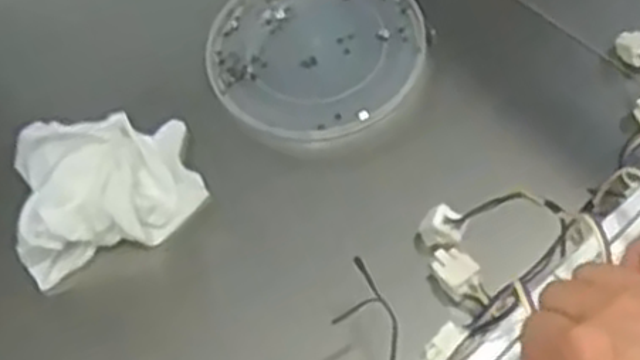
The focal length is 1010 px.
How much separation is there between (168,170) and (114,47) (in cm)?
34.4

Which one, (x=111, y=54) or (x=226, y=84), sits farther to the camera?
(x=111, y=54)

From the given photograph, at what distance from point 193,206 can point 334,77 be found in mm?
138

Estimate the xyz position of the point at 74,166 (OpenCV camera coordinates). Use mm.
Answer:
(-163, -10, 711)

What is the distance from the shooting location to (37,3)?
99.1 centimetres

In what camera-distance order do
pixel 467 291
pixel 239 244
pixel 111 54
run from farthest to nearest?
pixel 111 54
pixel 239 244
pixel 467 291

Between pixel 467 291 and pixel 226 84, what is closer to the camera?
pixel 467 291

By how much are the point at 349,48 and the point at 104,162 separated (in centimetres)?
19.3

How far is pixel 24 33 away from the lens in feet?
3.23

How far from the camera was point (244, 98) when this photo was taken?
756 millimetres

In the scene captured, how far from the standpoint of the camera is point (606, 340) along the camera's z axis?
1.267ft

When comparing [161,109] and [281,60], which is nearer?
[281,60]

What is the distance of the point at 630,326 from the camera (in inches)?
15.30

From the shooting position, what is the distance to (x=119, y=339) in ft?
2.40

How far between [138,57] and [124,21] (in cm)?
3.7

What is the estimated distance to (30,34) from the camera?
98.8 centimetres

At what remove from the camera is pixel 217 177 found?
73.9cm

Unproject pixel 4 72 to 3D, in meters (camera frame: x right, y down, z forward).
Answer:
(-0.287, -0.100, 0.976)

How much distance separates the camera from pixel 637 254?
446mm

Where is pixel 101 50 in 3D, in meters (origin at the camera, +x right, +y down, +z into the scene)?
(-0.211, -0.128, 1.020)

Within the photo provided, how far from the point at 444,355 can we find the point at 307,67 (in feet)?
0.84

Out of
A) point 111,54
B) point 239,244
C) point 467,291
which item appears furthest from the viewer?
point 111,54

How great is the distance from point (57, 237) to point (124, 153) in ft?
0.23
